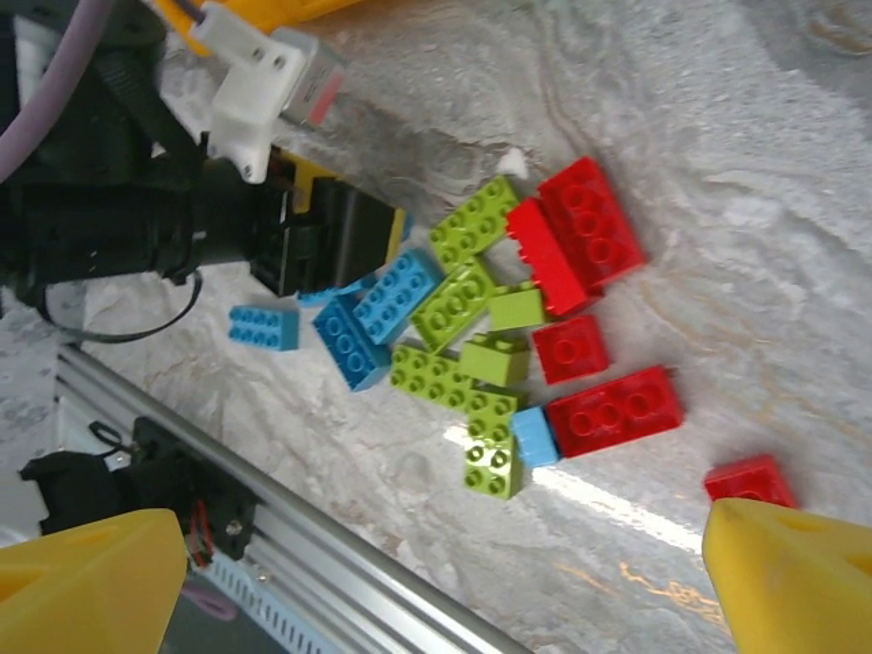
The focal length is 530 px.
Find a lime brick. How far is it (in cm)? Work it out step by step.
Position in the image: (473, 228)
Edge pixels: (438, 257), (514, 193)
Size in the image = √((514 - 438)² + (257 - 193)²) = 99 px
True size ≈ 6.2 cm
Distance from the camera = focal length × true size / size in the image = 530 × 6.2 / 99 = 33.2 cm
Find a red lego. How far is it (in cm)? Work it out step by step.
Position in the image: (636, 405)
Edge pixels: (555, 435), (675, 393)
Size in the image = √((675 - 555)² + (435 - 393)²) = 127 px
True size ≈ 6.7 cm
Distance from the camera = focal length × true size / size in the image = 530 × 6.7 / 127 = 28.0 cm
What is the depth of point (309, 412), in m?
0.436
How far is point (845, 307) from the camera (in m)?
0.239
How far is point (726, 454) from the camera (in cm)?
26.9
